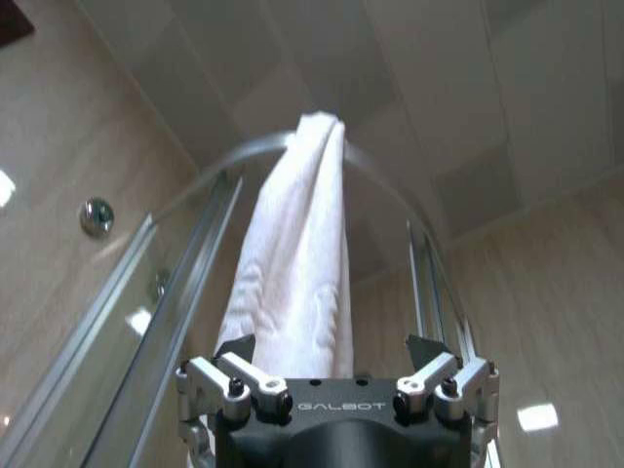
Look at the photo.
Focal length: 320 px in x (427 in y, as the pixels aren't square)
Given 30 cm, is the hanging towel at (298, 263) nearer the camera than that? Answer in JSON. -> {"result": false}
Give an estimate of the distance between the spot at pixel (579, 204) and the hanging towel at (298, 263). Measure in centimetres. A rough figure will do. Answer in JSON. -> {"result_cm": 130}
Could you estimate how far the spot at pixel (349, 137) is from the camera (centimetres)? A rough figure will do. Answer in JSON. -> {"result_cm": 128}
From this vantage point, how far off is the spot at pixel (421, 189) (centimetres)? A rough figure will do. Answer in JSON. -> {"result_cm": 135}
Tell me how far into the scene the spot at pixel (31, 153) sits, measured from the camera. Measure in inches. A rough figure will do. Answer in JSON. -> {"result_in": 36}
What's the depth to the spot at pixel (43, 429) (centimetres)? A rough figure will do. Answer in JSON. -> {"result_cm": 73}
